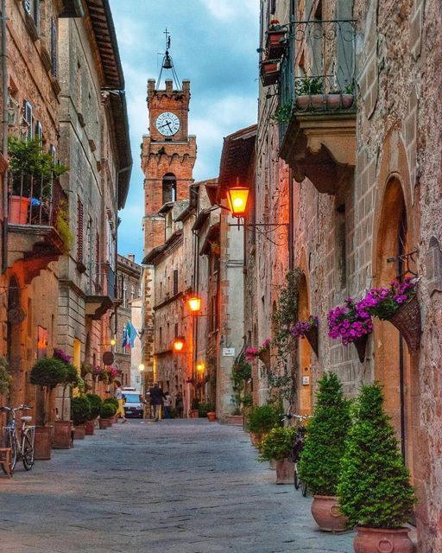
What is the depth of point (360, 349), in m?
9.453
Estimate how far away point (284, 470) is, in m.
13.156
